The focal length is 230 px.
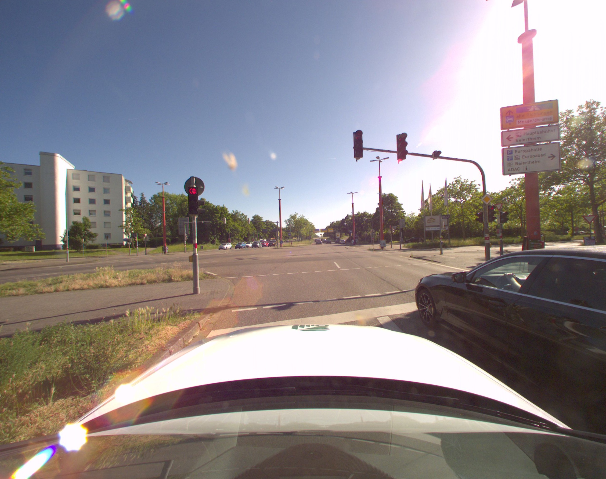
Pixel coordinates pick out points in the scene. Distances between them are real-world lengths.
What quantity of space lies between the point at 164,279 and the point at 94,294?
2280 millimetres

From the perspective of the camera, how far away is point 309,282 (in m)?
8.16

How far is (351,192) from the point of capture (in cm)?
5399

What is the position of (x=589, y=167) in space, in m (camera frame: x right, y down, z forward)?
(28.43, -7.03, 22.83)

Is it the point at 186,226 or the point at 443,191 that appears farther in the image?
the point at 186,226

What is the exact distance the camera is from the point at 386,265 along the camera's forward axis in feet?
42.3

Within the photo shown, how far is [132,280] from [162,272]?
1068 mm

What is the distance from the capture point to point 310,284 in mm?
7872

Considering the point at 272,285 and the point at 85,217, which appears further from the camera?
the point at 85,217

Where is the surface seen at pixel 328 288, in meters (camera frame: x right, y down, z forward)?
(0.68, 1.58, 7.23)

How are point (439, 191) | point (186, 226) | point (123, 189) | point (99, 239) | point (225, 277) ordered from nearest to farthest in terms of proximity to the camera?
1. point (225, 277)
2. point (439, 191)
3. point (186, 226)
4. point (99, 239)
5. point (123, 189)

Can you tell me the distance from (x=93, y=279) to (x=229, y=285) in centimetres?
553

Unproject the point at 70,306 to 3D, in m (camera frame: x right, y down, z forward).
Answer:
(-6.16, 1.74, 5.91)

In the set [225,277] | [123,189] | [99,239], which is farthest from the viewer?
[123,189]

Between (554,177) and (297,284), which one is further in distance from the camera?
(554,177)

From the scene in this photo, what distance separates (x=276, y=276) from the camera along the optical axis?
1003cm

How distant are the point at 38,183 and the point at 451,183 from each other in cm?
8324

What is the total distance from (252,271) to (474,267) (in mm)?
9935

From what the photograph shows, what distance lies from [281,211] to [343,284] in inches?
1644

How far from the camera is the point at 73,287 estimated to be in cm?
820

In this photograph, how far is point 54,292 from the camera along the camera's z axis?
790 cm

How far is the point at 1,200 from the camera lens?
32.5m

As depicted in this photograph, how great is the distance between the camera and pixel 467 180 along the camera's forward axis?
117ft
